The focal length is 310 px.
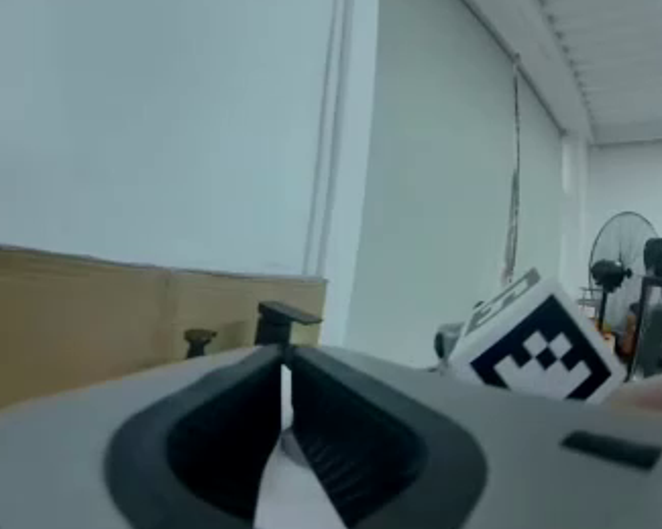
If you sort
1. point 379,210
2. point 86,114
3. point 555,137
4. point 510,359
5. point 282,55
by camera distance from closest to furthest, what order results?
point 510,359 < point 86,114 < point 282,55 < point 379,210 < point 555,137

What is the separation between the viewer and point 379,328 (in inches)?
45.49

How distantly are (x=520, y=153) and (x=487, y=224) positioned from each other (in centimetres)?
76.8

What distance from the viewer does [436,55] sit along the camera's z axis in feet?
3.877

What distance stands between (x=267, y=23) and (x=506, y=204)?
6.207ft

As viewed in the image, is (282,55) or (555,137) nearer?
(282,55)

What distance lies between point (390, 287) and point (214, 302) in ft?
2.585

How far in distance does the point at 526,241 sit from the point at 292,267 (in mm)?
2284

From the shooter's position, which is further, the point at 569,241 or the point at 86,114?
the point at 569,241

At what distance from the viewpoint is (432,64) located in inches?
46.03

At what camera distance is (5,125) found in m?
0.249

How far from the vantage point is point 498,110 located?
1.678 m

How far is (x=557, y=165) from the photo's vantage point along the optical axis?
9.067ft

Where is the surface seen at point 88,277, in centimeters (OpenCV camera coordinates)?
(-33.7, 3.4, 35.7)

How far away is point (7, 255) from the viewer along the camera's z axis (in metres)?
0.281

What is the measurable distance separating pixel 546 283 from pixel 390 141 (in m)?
1.014

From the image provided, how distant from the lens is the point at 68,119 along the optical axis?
307 millimetres

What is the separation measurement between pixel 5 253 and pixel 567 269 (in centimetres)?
406.0

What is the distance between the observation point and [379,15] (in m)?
0.915

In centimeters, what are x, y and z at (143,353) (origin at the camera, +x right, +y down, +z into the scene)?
(-27.8, 14.7, 41.8)

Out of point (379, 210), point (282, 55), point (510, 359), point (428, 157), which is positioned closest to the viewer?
point (510, 359)

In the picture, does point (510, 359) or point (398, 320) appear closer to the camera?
point (510, 359)

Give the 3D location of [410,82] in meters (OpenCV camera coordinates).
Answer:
(0.340, -0.711, 1.075)
